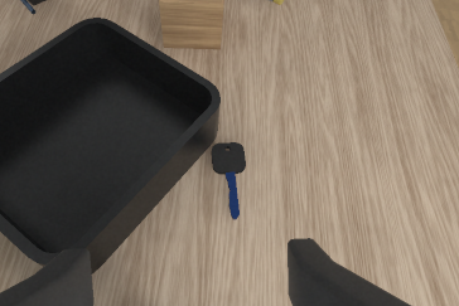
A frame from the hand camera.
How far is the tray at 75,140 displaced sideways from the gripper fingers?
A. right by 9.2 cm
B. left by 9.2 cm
B
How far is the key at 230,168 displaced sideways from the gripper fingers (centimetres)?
right by 1.9 cm
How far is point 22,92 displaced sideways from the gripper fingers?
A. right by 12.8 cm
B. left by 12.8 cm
B
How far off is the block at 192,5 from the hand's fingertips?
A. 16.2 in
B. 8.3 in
B
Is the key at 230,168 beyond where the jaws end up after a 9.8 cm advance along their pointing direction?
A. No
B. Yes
B
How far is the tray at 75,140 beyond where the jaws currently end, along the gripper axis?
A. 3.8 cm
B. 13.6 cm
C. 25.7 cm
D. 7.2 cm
B
